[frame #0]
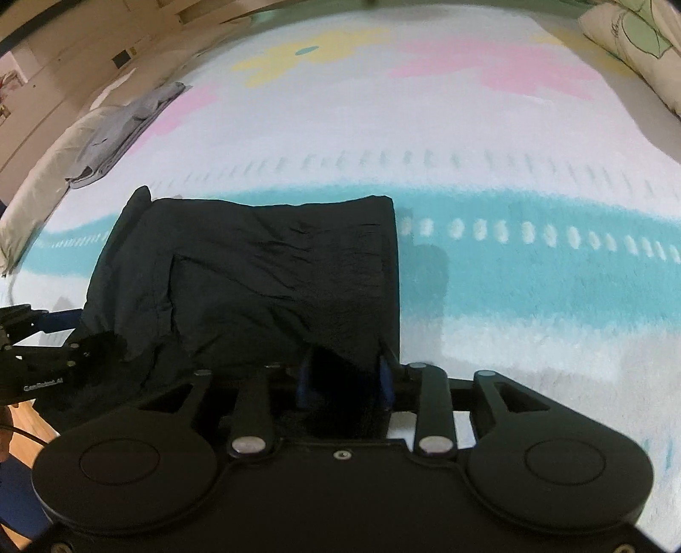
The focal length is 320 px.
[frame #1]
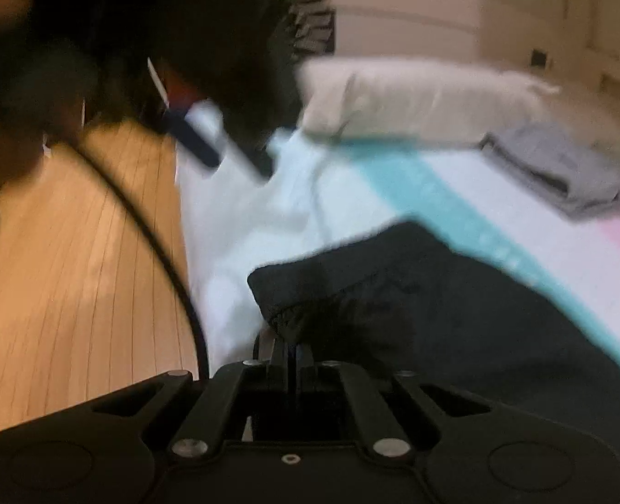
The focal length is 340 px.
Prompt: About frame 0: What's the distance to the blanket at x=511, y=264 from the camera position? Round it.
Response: 19 centimetres from the camera.

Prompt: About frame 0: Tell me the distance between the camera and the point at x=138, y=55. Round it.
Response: It's roughly 82 centimetres from the lens.

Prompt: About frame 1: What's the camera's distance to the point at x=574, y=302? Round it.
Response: The camera is 22 centimetres from the point at x=574, y=302.

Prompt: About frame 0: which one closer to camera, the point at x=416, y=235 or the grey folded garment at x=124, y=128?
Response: The closer one is the point at x=416, y=235.

